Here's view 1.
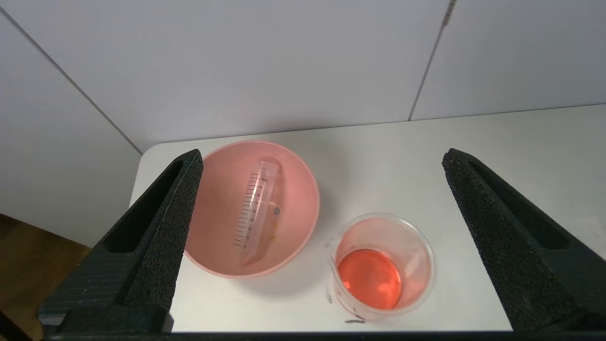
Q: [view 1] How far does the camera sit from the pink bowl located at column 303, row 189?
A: 0.347 m from the camera.
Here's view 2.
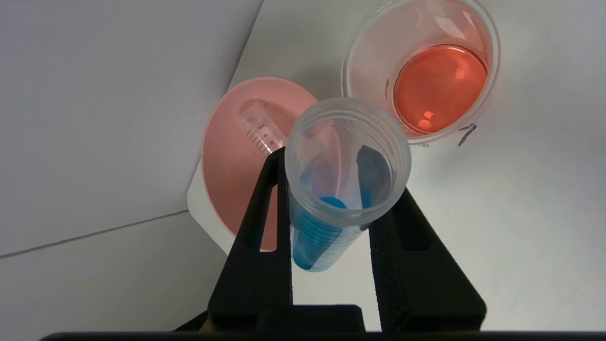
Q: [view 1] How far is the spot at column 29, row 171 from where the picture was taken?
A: About 0.497 m from the camera.
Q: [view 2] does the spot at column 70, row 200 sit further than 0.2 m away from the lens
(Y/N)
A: Y
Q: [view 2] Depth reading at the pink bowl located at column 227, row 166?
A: I'd estimate 0.316 m.
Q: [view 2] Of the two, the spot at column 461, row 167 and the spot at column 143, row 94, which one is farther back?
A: Probably the spot at column 143, row 94.
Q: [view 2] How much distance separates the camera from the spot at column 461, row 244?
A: Looks like 0.257 m.
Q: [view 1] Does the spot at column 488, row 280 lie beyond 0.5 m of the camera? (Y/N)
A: N
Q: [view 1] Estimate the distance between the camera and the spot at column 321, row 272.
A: 0.348 m.
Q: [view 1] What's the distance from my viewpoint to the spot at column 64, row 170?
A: Around 0.498 m.
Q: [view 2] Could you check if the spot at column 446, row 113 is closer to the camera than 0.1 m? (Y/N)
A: N
